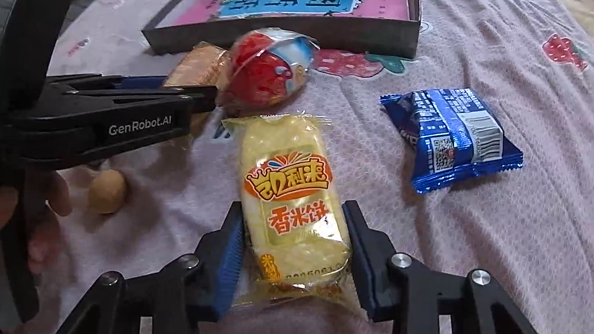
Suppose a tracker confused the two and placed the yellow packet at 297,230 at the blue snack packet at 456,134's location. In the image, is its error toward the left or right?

Right

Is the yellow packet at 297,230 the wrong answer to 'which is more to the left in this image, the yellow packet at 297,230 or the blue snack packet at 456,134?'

No

